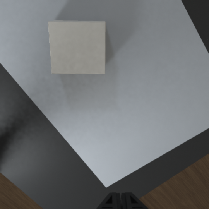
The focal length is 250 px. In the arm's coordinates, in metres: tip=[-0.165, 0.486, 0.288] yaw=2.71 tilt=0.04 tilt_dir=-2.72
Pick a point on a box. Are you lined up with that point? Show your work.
Box: at (77, 46)
Spot straight below the gripper: (105, 72)
Offset right in the image ≈ -0.049 m
Offset up in the image ≈ 0.059 m
Image right, in the arm's axes = (cos(yaw), sin(yaw)) = (cos(2.71), sin(2.71)) = (-0.908, 0.418)
Image up, in the arm's axes = (-sin(yaw), cos(yaw)) = (-0.418, -0.908)
Move = offset right × image right + offset up × image up = -0.049 × (-0.908, 0.418) + 0.059 × (-0.418, -0.908) = (0.020, -0.074) m
Goal = tip + move = (-0.165, 0.486) + (0.020, -0.074) = (-0.145, 0.412) m
Length of the move = √(0.020² + (-0.074)²) = 0.077 m
Lined up (within 0.02 m)? 0.077 ≥ 0.02, so no
